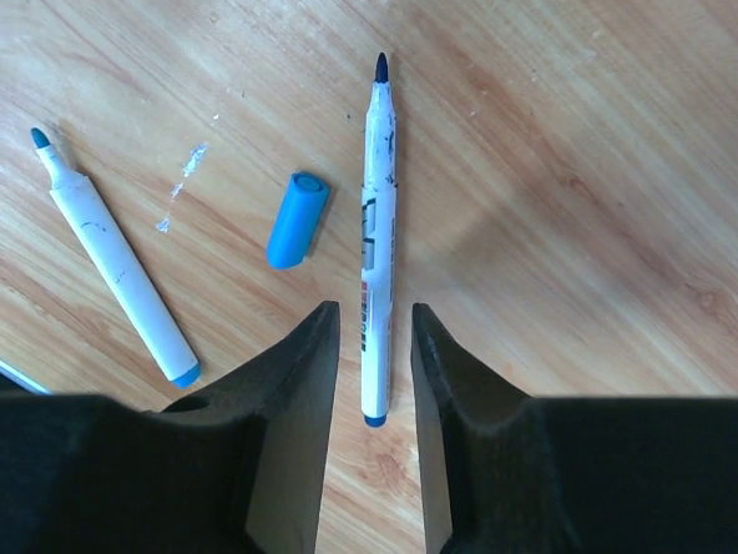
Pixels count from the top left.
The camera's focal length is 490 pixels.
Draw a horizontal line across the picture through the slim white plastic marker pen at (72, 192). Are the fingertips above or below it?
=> Below
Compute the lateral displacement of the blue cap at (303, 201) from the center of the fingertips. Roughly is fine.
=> Left: 2 centimeters
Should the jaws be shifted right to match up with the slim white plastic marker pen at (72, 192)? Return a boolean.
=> False
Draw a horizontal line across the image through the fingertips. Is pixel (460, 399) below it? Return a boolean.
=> True
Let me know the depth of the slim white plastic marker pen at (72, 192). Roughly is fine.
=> ~17 centimeters
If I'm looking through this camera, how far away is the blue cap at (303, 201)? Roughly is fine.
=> ~14 centimeters
